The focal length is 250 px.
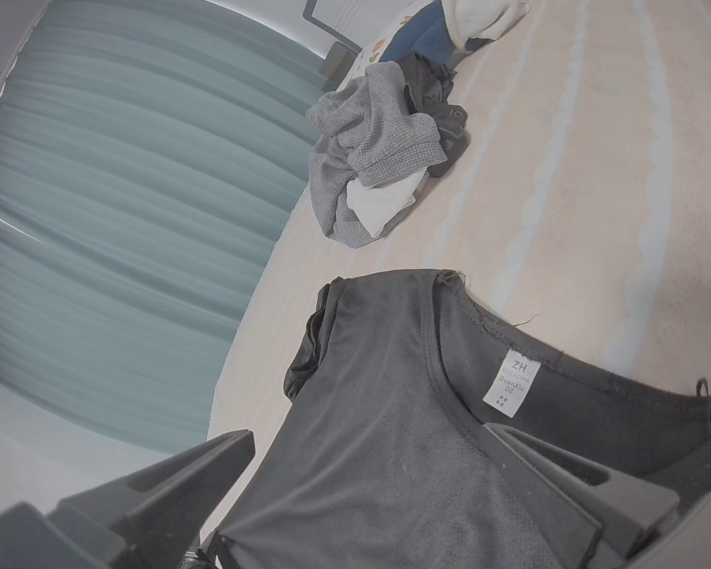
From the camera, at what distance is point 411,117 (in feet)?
0.731

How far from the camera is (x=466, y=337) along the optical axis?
14.2 centimetres

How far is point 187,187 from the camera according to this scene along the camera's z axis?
1180 millimetres

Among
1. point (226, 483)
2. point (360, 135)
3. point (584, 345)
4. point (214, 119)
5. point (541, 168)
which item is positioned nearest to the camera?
point (226, 483)

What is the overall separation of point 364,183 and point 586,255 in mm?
209

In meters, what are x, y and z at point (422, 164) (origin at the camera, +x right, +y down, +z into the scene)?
(0.061, -0.110, 0.213)

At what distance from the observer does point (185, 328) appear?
4.645 ft

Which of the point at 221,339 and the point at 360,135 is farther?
the point at 221,339

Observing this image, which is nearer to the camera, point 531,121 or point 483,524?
point 483,524

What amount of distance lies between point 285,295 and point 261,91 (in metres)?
1.310

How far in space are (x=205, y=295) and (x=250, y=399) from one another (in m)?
1.162

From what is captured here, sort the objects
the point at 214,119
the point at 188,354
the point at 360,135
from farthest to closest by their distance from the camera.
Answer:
the point at 188,354 → the point at 214,119 → the point at 360,135

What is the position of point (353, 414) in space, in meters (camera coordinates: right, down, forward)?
(-0.002, 0.109, 0.192)

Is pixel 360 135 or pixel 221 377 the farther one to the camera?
pixel 221 377

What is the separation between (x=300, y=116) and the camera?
129.0 centimetres

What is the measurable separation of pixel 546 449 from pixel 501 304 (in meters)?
0.090

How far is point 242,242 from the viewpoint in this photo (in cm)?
139.1

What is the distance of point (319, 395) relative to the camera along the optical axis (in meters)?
0.247

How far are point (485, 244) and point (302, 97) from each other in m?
1.599

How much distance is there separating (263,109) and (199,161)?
45.4 centimetres

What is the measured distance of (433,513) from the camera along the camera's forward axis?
10.0 cm

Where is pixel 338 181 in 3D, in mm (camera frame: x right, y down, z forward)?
(-23, -136, 319)

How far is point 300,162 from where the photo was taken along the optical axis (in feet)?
4.438
